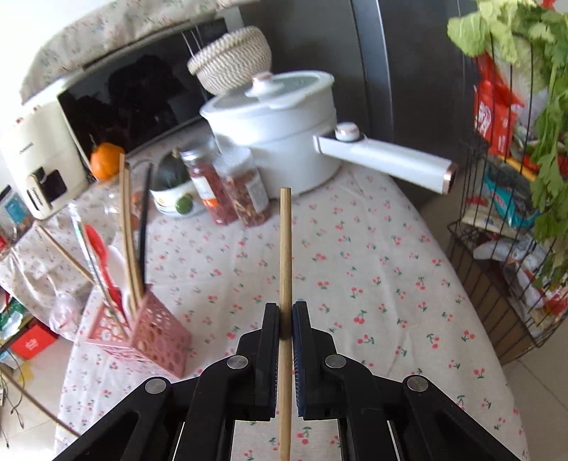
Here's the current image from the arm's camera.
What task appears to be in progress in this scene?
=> The gripper appears to be moving a wooden chopstick to or from the utensil holder.
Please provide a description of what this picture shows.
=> A black gripper holds a thin wooden stick above a table with a floral tablecloth, on which there are a white pot, two jars and a pink holder of utensils, with a wire rack of packages and leafy greens to the right.
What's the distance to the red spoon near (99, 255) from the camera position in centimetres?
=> 23.4
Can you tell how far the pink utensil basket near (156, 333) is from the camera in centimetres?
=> 24.2
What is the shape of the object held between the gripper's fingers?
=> Long, thin and straight
